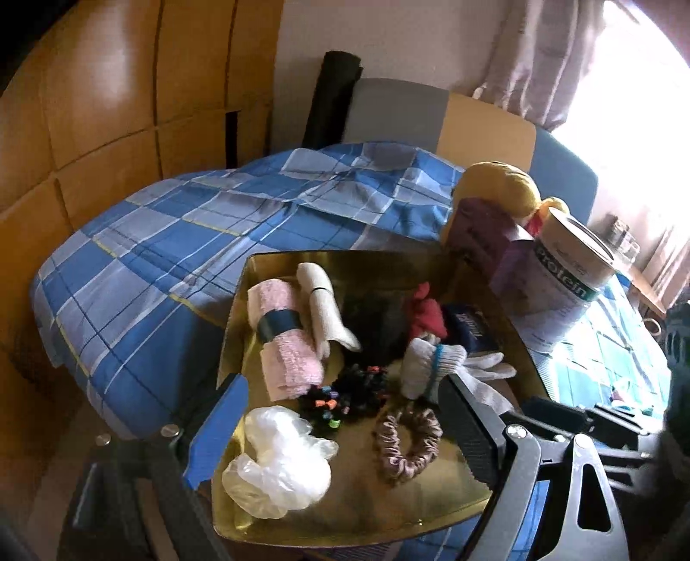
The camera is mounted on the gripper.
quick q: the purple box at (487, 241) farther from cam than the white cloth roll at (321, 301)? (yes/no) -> Yes
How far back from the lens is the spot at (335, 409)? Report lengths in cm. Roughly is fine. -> Depth: 19 centimetres.
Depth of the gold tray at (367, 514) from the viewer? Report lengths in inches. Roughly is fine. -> Around 6 inches.
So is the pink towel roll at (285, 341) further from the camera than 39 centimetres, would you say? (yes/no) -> No
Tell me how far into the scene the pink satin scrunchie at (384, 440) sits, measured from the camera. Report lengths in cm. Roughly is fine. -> That's 19 centimetres.
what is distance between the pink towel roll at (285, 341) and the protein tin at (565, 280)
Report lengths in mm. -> My estimate is 312 millimetres.
